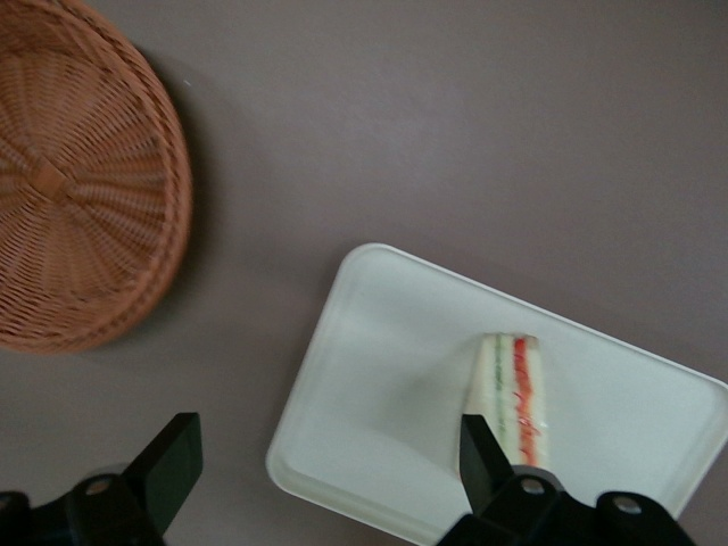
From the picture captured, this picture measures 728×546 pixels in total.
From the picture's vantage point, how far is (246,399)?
43.0cm

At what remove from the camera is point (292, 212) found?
0.39m

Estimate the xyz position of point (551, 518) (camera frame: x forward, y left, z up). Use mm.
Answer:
(95, -40, -52)

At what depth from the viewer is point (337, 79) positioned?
37.1cm

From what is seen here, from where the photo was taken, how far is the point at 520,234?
0.38m

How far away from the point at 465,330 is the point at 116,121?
0.36 meters

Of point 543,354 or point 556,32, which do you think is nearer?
point 556,32

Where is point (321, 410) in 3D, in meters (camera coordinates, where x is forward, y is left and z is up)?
(0.425, 0.044, -0.126)

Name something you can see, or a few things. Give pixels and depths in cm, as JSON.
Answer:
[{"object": "tray", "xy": [387, 377], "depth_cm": 41.4}, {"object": "basket", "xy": [80, 183], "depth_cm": 38.8}, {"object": "sandwich", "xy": [512, 393], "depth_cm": 36.6}]

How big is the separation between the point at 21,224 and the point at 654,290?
1.870ft

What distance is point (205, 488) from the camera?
45.1 cm

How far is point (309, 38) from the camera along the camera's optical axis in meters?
0.37

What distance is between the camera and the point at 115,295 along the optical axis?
0.40 meters

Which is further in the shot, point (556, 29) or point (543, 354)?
point (543, 354)

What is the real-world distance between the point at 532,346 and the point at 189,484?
1.062 feet

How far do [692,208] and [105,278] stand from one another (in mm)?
518

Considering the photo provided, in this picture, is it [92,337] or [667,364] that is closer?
[92,337]

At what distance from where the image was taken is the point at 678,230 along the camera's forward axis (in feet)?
1.22
